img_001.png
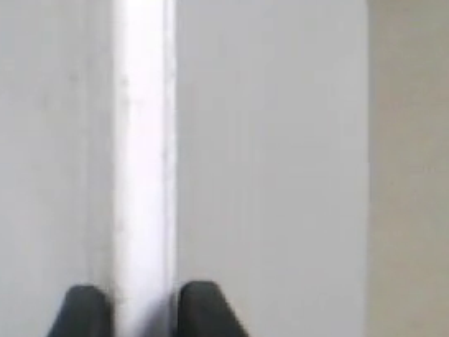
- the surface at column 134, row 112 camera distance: 0.11 metres.
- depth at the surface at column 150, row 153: 0.12 metres.
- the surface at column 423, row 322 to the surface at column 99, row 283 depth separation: 0.16 metres.
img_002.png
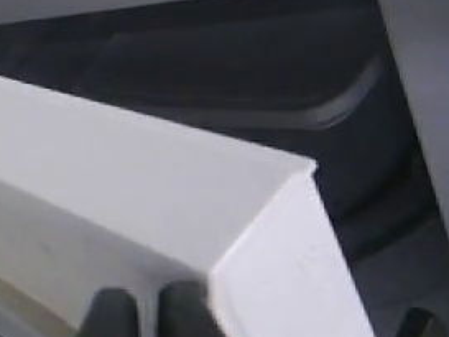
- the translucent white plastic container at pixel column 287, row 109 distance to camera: 0.40 metres.
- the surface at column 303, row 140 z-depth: 0.41 metres.
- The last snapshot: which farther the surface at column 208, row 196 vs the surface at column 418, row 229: The surface at column 418, row 229.
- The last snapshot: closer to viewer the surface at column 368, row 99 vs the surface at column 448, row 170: The surface at column 448, row 170.
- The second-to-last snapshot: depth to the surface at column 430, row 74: 0.30 metres.
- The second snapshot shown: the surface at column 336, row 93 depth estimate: 0.39 metres.
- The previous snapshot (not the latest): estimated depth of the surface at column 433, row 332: 0.28 metres.
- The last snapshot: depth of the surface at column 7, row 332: 0.45 metres.
